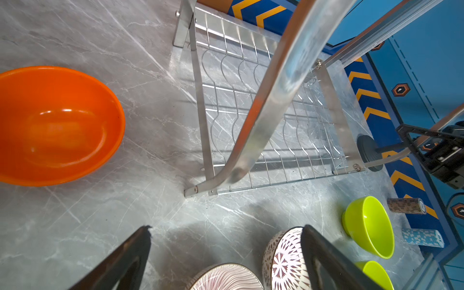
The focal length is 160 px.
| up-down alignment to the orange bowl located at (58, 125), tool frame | up: 1 inch |
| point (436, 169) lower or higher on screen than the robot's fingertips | higher |
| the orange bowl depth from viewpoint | 7 inches |
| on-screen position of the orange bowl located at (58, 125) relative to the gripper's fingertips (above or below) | above |
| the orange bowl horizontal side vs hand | left |
